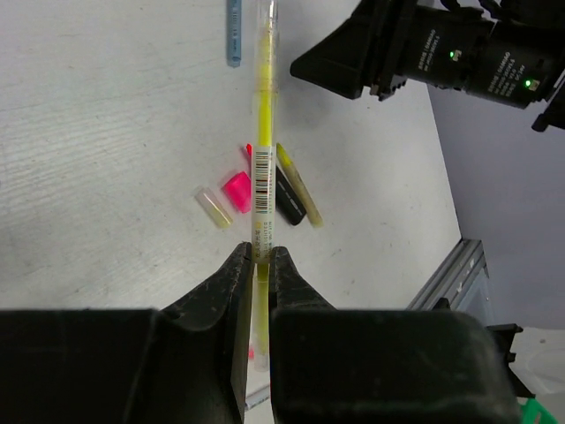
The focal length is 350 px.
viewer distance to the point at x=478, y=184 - 26.1 in
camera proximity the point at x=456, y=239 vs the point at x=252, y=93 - the point at x=252, y=93
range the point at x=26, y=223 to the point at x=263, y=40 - 7.6 in
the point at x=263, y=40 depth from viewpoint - 5.1 in
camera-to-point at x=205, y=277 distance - 12.0 in
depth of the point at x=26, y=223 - 8.7 in
